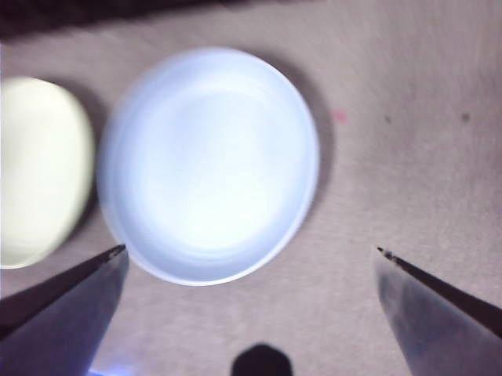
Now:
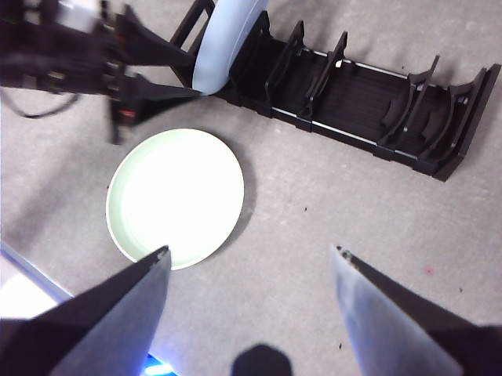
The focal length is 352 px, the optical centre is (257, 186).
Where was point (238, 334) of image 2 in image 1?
[149, 299]
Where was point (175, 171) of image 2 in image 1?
[17, 144]
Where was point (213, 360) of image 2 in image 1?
[133, 342]
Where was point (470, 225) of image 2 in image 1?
[372, 32]
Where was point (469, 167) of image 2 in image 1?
out of view
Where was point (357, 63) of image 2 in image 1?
out of view
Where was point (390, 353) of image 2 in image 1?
on the gripper
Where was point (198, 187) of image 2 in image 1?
[47, 150]
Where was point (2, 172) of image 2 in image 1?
out of view
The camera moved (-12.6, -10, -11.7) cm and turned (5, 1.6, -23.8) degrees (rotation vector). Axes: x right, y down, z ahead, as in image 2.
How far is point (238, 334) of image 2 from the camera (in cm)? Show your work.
Same point in image 1: (149, 299)
Lens distortion: small
Corrected for the turn = (149, 299) rotated by (-5, -1.6, 23.8) degrees = (91, 276)
Parallax in x = 91 − 238 = -147 px
Pixels from centre = 91 − 257 = -166 px
Depth = (focal length × move right − pixels from centre × move ahead) ÷ parallax = (352 × (-12.6) − (-166) × (-11.7)) ÷ (-147) = (-4435.2 − 1942.2) ÷ (-147) = -6377.4 ÷ (-147) = 43.4 cm
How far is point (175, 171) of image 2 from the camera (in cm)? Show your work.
Same point in image 1: (17, 144)
Lens distortion: small
Corrected for the turn = (17, 144) rotated by (-5, -1.6, 23.8) degrees = (39, 79)
Parallax in x = 39 − 175 = -136 px
Pixels from centre = 39 − 257 = -218 px
Depth = (focal length × move right − pixels from centre × move ahead) ÷ parallax = (352 × (-12.6) − (-218) × (-11.7)) ÷ (-136) = (-4435.2 − 2550.6) ÷ (-136) = -6985.8 ÷ (-136) = 51.4 cm
